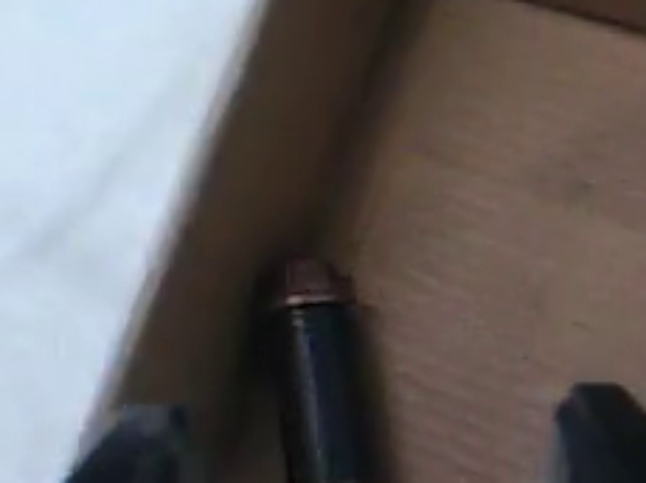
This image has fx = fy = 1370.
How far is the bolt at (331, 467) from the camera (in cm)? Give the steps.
Real size ≈ 1.5 cm
Opposite edges: (289, 473), (372, 462)
Apparent size = √((372 - 289)² + (473 - 462)²) = 84 px
Distance from the camera = focal length × real size / apparent size = 1370 × 1.5 / 84 = 24.5 cm
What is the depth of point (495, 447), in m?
0.24
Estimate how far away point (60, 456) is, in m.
0.26
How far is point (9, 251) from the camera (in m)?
0.28
